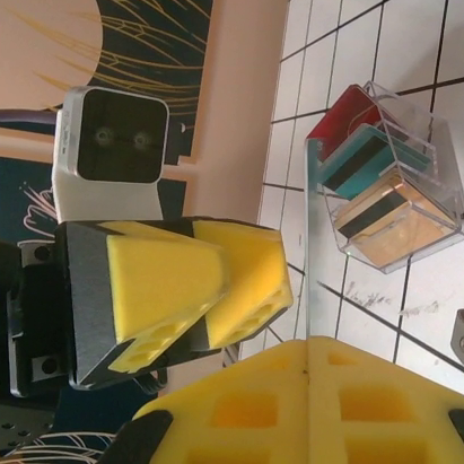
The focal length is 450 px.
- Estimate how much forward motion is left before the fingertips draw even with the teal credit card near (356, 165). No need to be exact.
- 26 centimeters in the pointing direction.
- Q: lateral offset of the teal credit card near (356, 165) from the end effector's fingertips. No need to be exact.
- About 4 centimeters right, I think.
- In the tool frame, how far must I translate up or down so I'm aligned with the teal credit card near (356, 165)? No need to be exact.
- Move the gripper 6 centimeters down.
